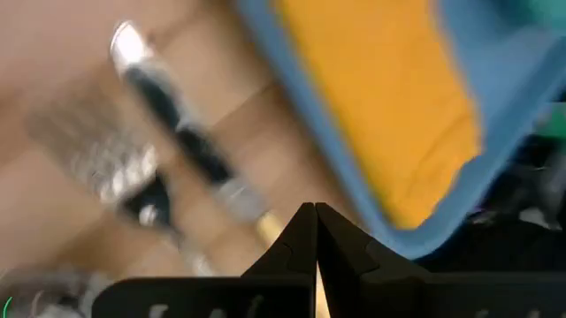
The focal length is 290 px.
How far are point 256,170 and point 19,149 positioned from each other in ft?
0.334

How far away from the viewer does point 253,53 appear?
5.87 inches

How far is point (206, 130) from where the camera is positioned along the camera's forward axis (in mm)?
144

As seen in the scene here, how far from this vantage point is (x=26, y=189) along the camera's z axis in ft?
0.369

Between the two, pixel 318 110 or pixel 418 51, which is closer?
pixel 318 110

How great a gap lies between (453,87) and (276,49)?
152mm

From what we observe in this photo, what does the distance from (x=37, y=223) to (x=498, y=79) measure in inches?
13.55

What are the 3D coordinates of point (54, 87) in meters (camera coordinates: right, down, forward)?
(-0.091, -0.029, 0.111)

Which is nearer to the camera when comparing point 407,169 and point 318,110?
point 318,110

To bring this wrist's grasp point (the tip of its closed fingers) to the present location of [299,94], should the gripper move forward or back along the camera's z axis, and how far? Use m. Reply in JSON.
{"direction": "forward", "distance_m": 0.042}

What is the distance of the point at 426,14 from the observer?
0.190 metres

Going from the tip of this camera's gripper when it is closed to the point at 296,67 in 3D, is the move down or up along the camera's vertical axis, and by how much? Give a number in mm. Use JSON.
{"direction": "up", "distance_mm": 68}

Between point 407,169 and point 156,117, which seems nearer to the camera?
point 156,117

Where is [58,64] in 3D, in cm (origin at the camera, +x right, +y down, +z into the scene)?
(-8.8, -3.8, 11.0)

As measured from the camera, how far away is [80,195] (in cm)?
12.2

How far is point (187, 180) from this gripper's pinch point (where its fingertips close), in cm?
6.9

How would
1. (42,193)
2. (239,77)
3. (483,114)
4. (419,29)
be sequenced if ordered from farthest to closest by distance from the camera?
(483,114) → (419,29) → (239,77) → (42,193)

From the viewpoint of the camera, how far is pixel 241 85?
149mm

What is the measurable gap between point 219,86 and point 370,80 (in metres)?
0.094

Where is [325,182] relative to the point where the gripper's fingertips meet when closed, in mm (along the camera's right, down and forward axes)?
(17, -5, 81)

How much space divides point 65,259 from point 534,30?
0.398m

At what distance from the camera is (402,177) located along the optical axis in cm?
20.2

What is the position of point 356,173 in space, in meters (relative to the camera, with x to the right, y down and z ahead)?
(0.045, 0.007, 0.182)

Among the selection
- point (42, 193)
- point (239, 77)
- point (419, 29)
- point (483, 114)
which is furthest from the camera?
point (483, 114)

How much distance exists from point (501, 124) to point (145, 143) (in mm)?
293

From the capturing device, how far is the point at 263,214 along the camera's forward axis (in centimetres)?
17.1

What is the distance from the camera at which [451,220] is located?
0.236 meters
